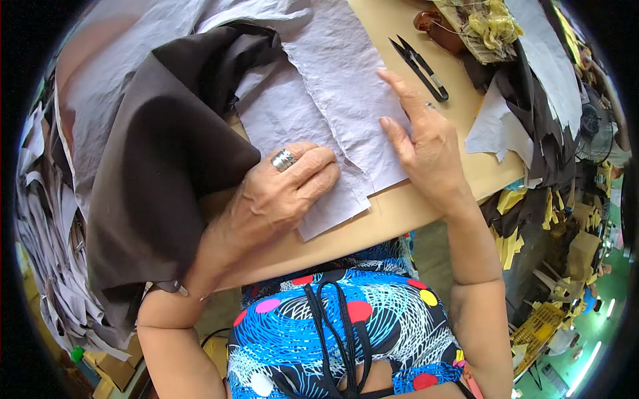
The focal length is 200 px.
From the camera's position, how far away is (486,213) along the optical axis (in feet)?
2.102

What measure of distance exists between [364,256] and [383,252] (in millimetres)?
34

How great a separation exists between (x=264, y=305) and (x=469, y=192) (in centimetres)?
24.3

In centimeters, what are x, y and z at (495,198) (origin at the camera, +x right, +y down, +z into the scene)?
(64.9, -4.1, 58.5)

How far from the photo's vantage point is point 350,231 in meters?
0.216

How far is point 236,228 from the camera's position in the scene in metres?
0.162

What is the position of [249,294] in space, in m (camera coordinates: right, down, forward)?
(-0.123, 0.135, 0.289)

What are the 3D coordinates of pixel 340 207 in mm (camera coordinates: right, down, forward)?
(14, -2, 206)

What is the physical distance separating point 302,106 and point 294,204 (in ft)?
0.325

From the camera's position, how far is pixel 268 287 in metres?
0.264

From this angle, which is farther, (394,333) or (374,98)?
(374,98)

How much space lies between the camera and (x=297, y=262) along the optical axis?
22.4 cm

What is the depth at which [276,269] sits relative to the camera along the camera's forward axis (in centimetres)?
22.4

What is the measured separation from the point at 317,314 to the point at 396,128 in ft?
0.605

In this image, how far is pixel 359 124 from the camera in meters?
0.191

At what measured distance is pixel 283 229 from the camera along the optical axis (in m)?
0.165

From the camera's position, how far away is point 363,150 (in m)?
0.198

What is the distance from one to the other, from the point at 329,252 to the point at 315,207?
2.14 inches

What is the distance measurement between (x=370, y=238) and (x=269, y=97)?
183mm
